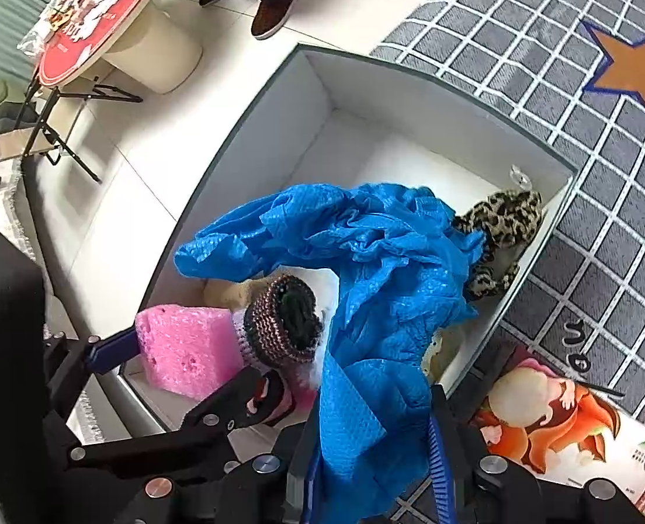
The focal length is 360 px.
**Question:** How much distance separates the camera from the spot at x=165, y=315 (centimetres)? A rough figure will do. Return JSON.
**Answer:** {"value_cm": 18}

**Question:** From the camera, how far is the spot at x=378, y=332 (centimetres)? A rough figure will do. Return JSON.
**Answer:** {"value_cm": 11}

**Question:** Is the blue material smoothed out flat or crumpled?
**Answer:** Crumpled and bunched up

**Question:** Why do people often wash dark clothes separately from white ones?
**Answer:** Dye from dark clothes can run in the wash and stain the white ones.

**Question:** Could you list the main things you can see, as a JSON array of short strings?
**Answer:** ["large grey box", "crumpled blue material", "pink spongy block", "leopard-print item", "dark knitted-looking item", "black gripper", "red-topped round stool or table", "grey patterned mat", "orange star shape", "orange-and-white printed item", "brown shoe"]

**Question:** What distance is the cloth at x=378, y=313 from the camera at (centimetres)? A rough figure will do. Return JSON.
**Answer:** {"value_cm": 11}

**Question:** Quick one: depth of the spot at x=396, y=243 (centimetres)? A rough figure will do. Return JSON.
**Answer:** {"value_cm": 11}

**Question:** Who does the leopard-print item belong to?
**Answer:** The photo can't tell me who owns the leopard-print item.

